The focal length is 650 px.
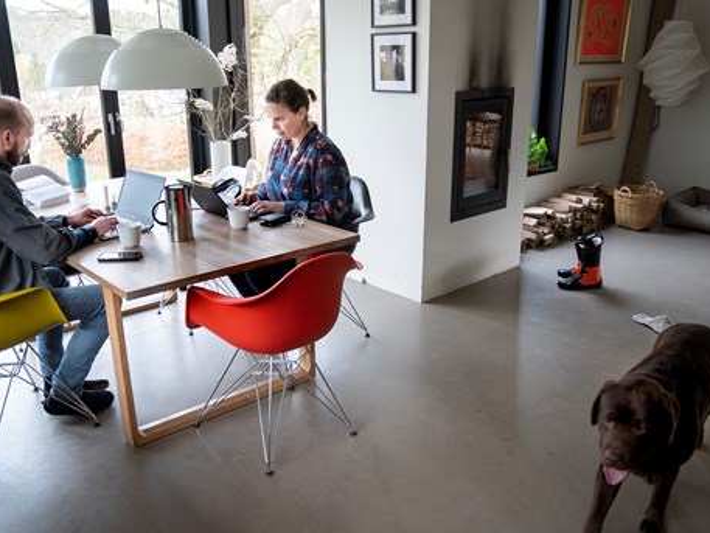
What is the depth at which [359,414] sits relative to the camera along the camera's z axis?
2.83 metres

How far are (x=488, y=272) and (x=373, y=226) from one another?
911 millimetres

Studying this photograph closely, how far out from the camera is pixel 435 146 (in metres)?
3.83

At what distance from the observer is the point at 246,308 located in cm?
230

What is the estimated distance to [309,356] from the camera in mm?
3073

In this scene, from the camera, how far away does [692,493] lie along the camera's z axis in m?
2.35

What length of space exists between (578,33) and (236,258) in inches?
167

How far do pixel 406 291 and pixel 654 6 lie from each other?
3.95m

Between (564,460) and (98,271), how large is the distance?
190cm

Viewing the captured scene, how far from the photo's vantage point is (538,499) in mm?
2313

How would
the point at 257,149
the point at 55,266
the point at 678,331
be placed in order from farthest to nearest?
the point at 257,149
the point at 55,266
the point at 678,331

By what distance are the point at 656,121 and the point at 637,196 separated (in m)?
1.29

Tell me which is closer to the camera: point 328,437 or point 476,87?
point 328,437

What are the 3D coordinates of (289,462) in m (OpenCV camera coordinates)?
(-0.25, 0.76, 2.50)

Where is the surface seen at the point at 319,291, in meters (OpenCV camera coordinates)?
(-0.13, 0.09, 2.34)

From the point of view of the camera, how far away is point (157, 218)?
298cm

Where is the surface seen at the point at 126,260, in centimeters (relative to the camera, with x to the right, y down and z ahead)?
(-86, -2, 242)

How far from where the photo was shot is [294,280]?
2229 mm

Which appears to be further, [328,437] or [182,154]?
[182,154]

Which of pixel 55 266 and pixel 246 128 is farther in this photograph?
pixel 246 128

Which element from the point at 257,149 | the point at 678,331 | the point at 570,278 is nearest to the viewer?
the point at 678,331

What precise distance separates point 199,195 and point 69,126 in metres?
1.02

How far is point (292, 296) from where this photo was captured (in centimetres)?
227
